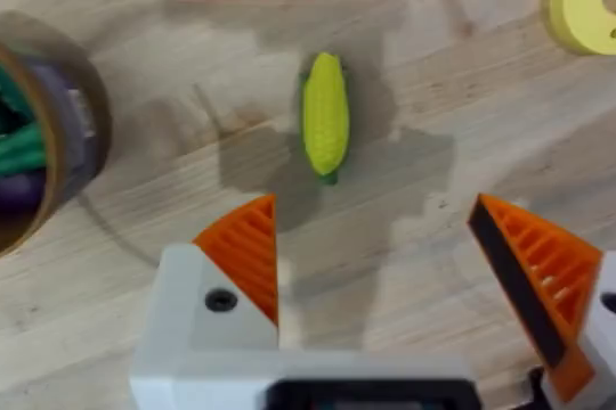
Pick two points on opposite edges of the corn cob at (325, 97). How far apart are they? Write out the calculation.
Actual size ≈ 9.5 cm
Edges: (325, 52), (325, 182)
Size in pixels = 182 − 52 = 130 px
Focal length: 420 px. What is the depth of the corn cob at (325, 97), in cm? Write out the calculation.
Distance = focal length × actual size / size in pixels = 420 × 9.5 / 130 = 30.7 cm
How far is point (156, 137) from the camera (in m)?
0.328
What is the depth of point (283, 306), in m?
0.361
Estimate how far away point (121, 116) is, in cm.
32.4
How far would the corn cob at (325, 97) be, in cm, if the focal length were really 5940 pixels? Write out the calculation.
Distance = focal length × actual size / size in pixels = 5940 × 9.5 / 130 = 434.1 cm
